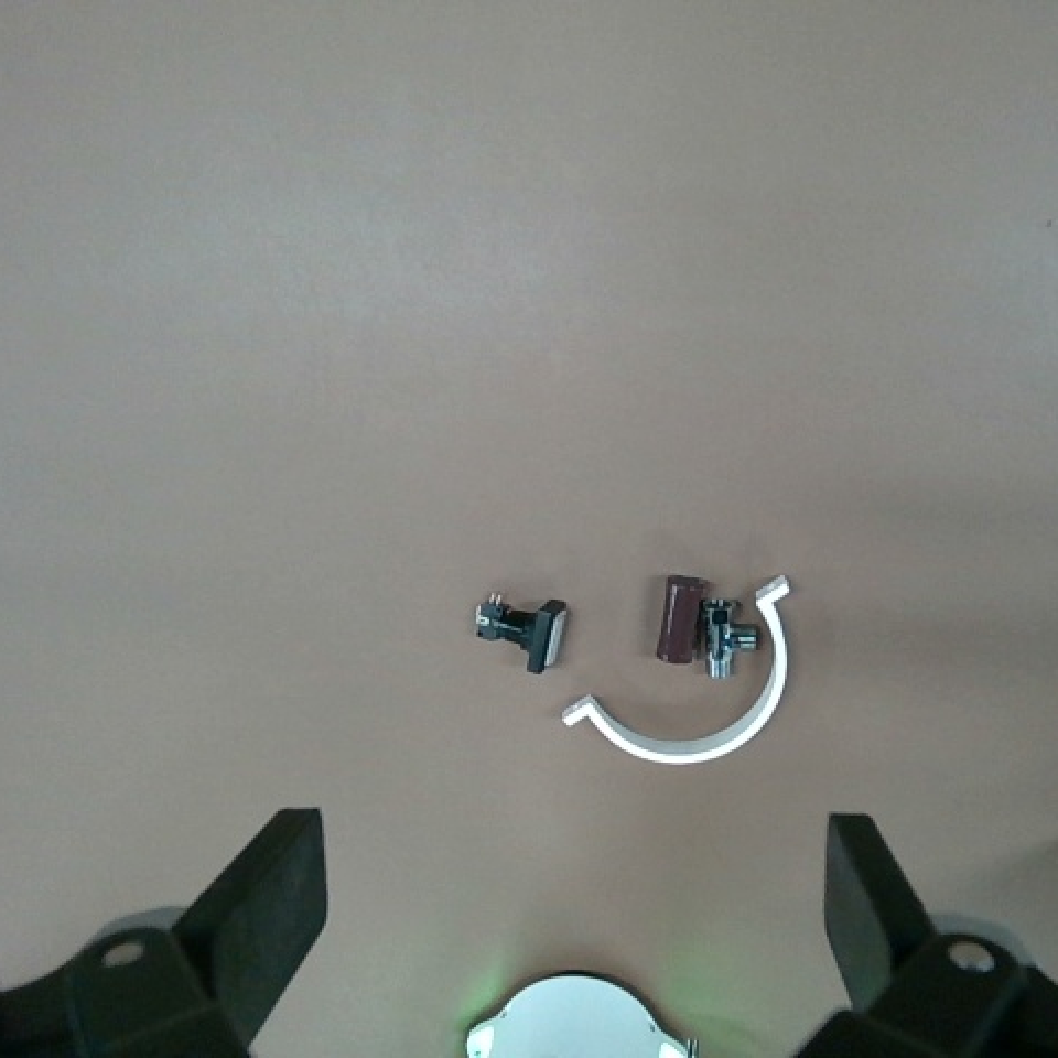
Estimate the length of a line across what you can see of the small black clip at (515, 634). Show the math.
Physical size: about 6.5 cm
Edge pixels: (477, 631), (563, 638)
Size in pixels = sqrt((563 - 477)^2 + (638 - 631)^2) = 86 px
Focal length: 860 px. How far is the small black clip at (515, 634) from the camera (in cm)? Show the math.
Distance = focal length * physical size / size in pixels = 860 * 6.5 / 86 = 65.0 cm
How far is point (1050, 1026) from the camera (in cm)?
10.0
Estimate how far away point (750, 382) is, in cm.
61.3
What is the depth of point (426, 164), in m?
0.59
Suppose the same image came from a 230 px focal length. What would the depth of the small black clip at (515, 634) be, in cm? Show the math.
Distance = focal length * physical size / size in pixels = 230 * 6.5 / 86 = 17.4 cm
